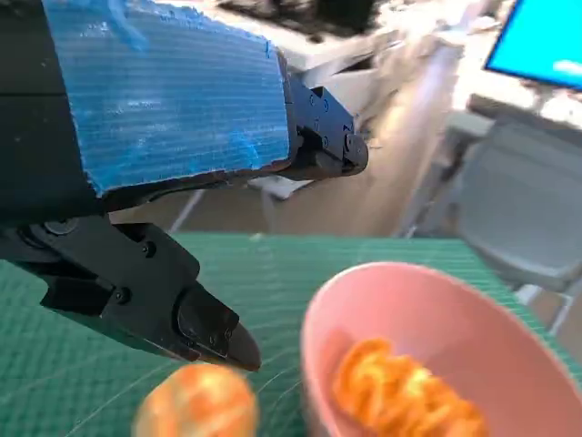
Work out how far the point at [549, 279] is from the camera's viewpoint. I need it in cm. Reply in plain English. I'd estimate 98.2 centimetres.
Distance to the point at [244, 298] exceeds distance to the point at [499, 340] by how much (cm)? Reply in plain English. About 7.4 centimetres.
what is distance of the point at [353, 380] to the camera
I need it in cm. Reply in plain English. It's 25.2 centimetres away.
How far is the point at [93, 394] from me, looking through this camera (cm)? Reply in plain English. The point at [93, 394] sits about 25.9 centimetres away.
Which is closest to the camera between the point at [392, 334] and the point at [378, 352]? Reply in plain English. The point at [378, 352], it seems.
